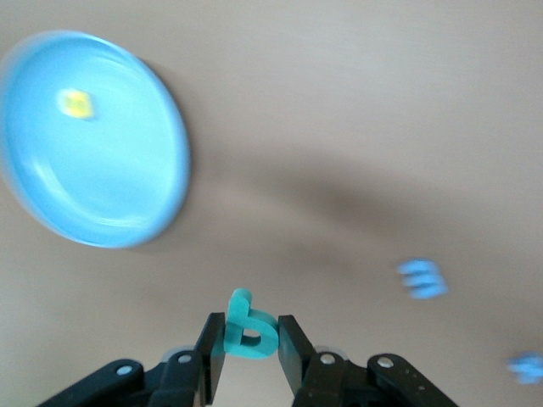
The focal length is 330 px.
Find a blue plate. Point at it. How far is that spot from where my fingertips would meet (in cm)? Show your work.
Where the fingertips would meet: at (253, 331), depth ≈ 16.4 cm
Blue plate: at (95, 143), depth ≈ 32.3 cm
Ahead = object depth - fingertip depth = 32.3 - 16.4 = 15.9 cm
Right of the fingertips ≈ -16.6 cm
Down from the fingertips ≈ -12.5 cm
Total distance = √(ahead² + right² + down²) = √(15.9² + (-16.6)² + (-12.5)²) = 26.2 cm
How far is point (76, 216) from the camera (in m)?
0.343
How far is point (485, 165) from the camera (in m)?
0.266
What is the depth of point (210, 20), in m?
0.278
